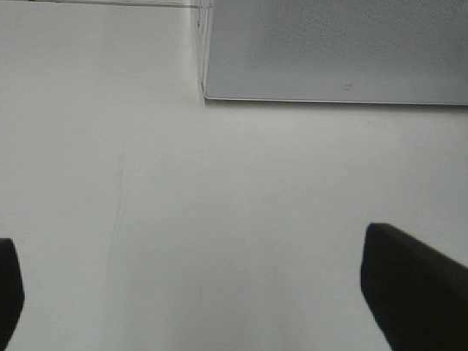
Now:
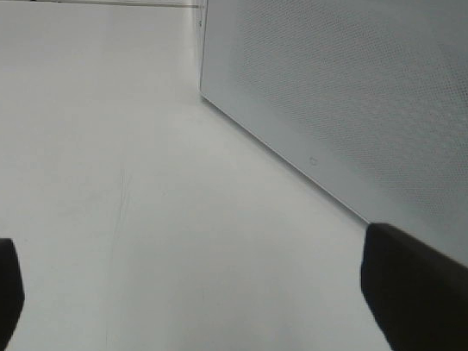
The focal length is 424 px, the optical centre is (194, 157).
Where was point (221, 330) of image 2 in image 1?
[220, 330]
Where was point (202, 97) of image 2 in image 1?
[201, 97]
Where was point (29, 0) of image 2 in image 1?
[27, 0]
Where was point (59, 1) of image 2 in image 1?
[58, 1]
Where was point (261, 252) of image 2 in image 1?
[260, 252]
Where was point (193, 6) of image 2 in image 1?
[191, 6]
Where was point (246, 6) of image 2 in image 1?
[245, 6]
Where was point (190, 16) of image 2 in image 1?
[189, 17]
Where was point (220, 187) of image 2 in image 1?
[219, 187]
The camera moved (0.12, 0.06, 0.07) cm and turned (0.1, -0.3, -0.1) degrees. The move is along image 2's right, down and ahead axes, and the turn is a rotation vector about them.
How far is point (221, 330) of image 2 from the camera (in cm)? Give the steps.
Same point in image 1: (220, 330)
Lens distortion: small
Corrected for the turn = (220, 330) rotated by (-0.1, 0.3, 0.1) degrees = (222, 331)
Parallax in x = 222 − 221 = 1 px, too small to triangulate
Depth by eye ≈ 35.1 cm
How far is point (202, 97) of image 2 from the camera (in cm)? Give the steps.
Same point in image 1: (201, 97)
Lens distortion: small
Corrected for the turn = (201, 97) rotated by (-0.1, 0.3, 0.1) degrees = (203, 98)
Parallax in x = 203 − 202 = 1 px, too small to triangulate
Depth by eye ≈ 54.9 cm
